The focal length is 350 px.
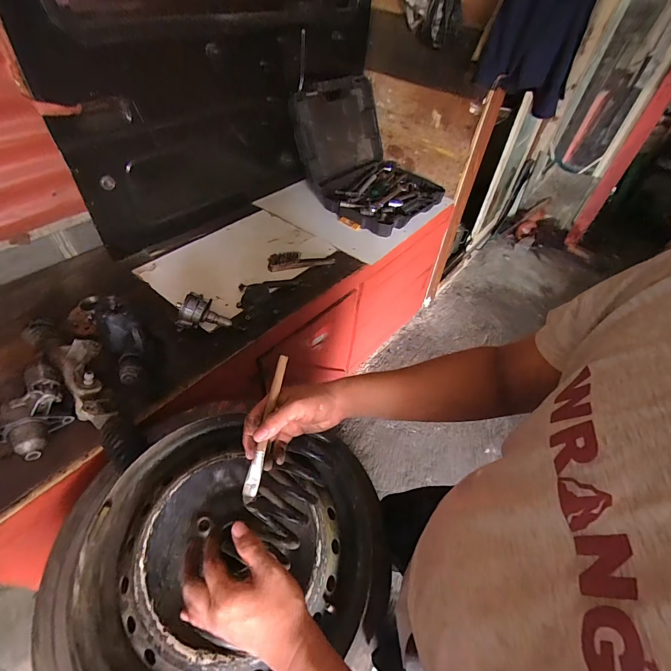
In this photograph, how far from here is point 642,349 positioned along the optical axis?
0.216 m

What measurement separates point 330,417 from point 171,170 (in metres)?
1.029

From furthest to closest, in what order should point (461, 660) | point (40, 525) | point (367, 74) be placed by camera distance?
point (367, 74), point (40, 525), point (461, 660)

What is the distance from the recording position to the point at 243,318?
0.909 meters

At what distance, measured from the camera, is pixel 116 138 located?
35.77 inches

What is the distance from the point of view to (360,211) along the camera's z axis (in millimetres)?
1249

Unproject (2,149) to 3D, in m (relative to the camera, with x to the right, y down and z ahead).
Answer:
(-0.719, -0.401, 0.749)

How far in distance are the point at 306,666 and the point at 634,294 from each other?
39.4 centimetres

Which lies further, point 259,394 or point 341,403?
point 259,394

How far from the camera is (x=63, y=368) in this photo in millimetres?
750

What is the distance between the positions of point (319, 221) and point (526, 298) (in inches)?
56.49

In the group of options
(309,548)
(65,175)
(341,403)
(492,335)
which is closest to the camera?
(341,403)

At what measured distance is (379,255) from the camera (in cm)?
118.4

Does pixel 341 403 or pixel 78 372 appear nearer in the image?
pixel 341 403

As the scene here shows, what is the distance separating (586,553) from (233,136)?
4.147ft

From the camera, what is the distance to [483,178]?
175.6 cm

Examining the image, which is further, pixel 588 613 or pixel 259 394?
pixel 259 394

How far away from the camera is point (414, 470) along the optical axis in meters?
1.373

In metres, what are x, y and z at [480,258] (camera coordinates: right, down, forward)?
(0.959, -0.509, 2.288)

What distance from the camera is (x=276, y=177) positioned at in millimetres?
1431

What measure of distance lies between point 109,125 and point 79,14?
0.693 feet

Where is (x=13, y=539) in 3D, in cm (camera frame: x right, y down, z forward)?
(-59.0, 37.4, 63.5)

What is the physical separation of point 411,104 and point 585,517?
1.518 meters
